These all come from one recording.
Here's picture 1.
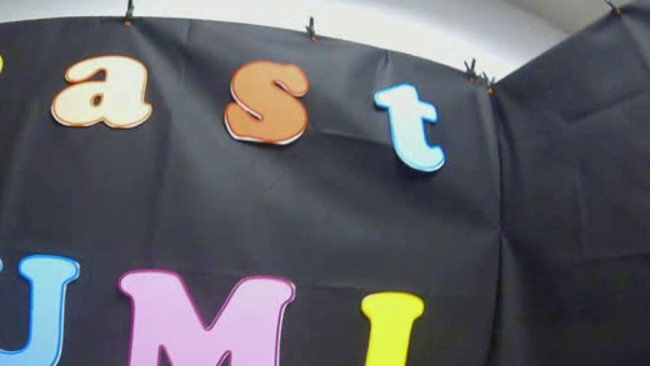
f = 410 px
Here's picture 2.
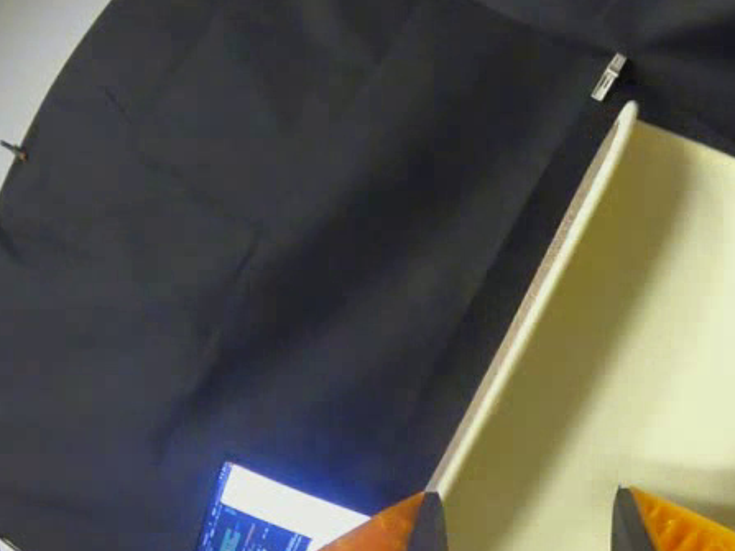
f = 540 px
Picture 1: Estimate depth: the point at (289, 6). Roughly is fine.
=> approximately 120 centimeters
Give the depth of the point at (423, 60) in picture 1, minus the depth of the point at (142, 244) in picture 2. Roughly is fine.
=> 19 centimeters
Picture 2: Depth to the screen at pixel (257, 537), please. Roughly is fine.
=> approximately 69 centimeters
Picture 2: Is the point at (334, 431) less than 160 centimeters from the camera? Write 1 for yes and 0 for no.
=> 1
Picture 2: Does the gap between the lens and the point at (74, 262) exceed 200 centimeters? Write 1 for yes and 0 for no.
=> 0
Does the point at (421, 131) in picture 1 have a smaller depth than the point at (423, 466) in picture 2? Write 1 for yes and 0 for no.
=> 0
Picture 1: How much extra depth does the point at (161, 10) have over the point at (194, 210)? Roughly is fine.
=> approximately 29 centimeters
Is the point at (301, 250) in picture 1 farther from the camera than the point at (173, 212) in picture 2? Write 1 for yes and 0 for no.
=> 0
